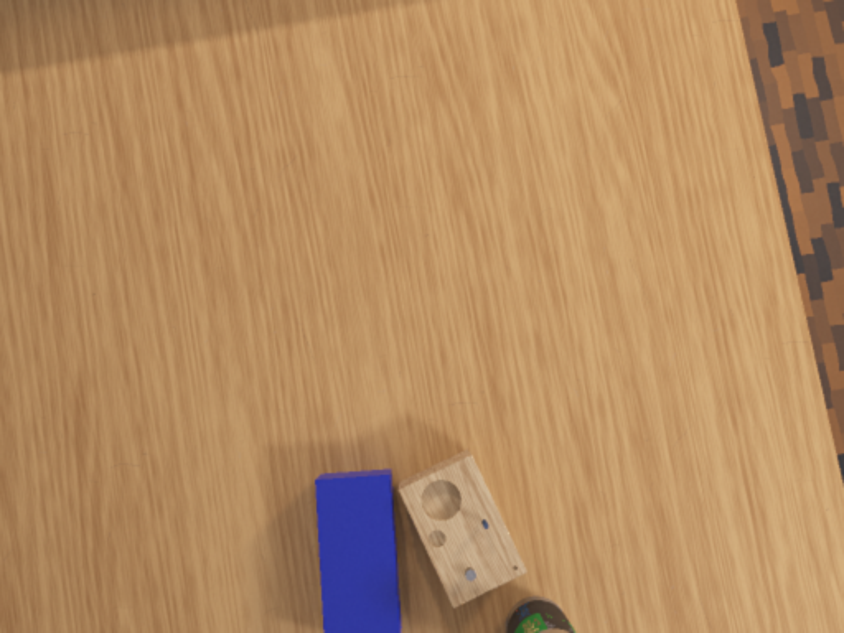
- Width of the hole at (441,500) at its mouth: 38 mm
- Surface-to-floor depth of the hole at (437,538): 6 mm
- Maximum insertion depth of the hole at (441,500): 11 mm
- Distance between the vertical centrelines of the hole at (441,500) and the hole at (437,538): 35 mm
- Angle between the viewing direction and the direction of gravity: 5 deg
